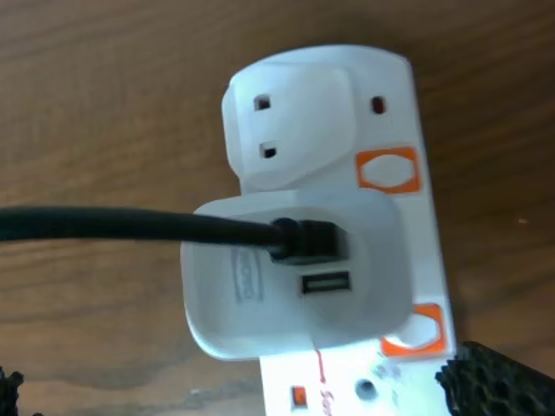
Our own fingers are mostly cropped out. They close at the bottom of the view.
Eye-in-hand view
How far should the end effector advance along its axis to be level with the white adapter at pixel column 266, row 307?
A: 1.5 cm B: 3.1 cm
B
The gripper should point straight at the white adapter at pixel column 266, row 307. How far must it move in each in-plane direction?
Right: 1.4 cm, up: 0.3 cm
